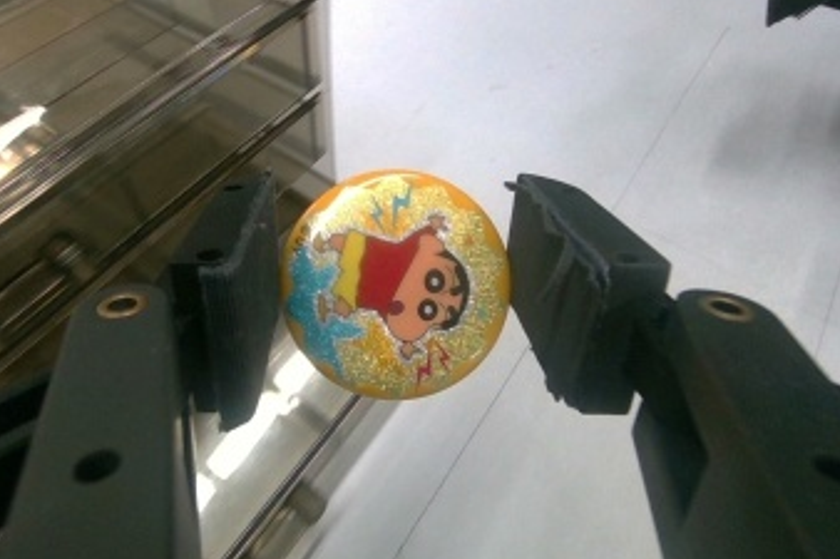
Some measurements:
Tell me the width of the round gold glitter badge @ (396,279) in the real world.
42 millimeters
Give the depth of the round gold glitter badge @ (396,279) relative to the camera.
96 millimeters
